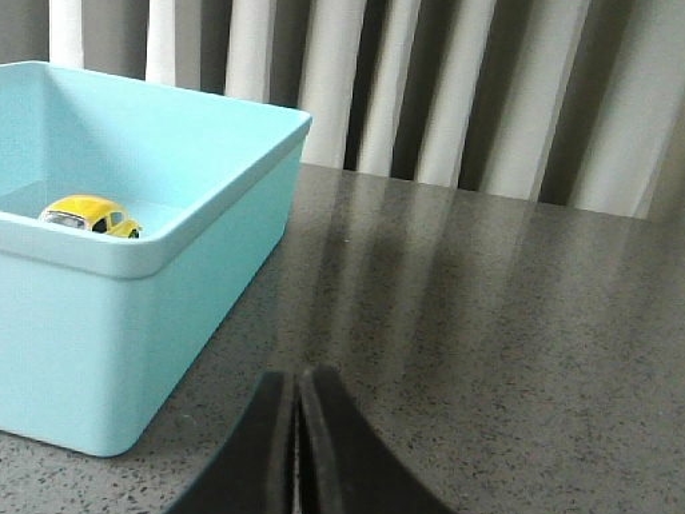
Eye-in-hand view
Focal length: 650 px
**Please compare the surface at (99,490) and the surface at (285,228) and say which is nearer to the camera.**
The surface at (99,490).

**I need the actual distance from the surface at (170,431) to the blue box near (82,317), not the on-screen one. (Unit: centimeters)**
Best guess: 8cm.

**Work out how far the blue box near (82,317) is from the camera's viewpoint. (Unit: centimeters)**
Roughly 23cm.

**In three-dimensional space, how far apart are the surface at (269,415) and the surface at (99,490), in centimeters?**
It comes to 19cm.

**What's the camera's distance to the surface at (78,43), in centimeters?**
Estimated at 74cm.

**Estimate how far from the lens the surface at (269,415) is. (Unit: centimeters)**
Around 10cm.

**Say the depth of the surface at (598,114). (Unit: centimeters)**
Estimated at 75cm.

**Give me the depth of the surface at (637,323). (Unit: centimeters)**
49cm or so.

